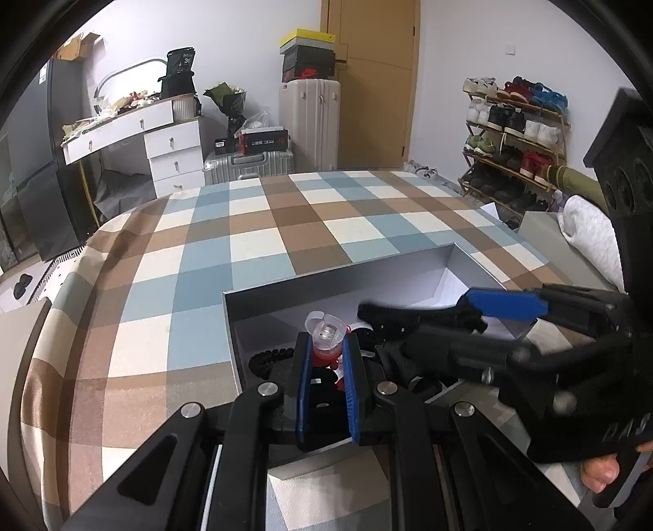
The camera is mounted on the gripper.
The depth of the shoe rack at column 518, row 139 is 86.7 cm.
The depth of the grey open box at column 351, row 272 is 16.3 cm.
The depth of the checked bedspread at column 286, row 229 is 32.0 cm.
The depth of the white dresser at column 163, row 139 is 101.2 cm.
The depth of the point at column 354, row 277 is 16.6 cm.
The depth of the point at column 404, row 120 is 186.1 cm.
